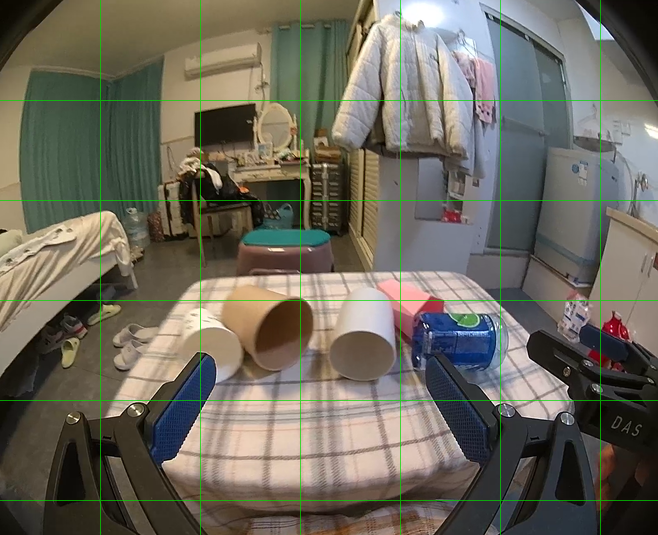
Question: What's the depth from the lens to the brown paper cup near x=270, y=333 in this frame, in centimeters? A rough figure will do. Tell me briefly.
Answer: Looks like 32 cm.

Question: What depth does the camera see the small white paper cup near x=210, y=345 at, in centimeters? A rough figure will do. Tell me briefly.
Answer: Depth: 24 cm.

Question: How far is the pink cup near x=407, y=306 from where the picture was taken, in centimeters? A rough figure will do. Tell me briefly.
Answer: Estimated at 31 cm.

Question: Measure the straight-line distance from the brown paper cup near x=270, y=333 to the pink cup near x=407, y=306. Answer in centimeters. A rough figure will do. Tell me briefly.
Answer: About 18 cm, straight-line.

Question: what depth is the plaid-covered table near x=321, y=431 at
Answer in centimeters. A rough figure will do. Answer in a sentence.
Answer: The depth is 20 cm.

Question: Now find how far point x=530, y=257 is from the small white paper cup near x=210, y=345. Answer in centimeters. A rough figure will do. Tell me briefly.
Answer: Roughly 200 cm.

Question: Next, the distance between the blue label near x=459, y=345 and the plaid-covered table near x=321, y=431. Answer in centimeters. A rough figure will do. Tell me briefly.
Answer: Close to 17 cm.

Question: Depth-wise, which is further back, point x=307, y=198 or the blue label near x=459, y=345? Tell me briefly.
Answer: Looks like point x=307, y=198.

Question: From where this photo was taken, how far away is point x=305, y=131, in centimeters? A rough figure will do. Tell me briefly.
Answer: 245 cm from the camera.

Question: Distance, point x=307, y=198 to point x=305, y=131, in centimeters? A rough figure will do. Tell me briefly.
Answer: 80 cm or so.

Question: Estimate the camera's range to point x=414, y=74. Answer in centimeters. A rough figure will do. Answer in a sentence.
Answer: The depth is 87 cm.

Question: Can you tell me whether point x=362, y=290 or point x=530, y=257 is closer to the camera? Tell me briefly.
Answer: Looks like point x=362, y=290.

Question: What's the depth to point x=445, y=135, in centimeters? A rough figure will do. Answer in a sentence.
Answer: I'd say 94 cm.

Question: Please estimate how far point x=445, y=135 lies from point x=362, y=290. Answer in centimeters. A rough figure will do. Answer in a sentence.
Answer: I'd say 99 cm.

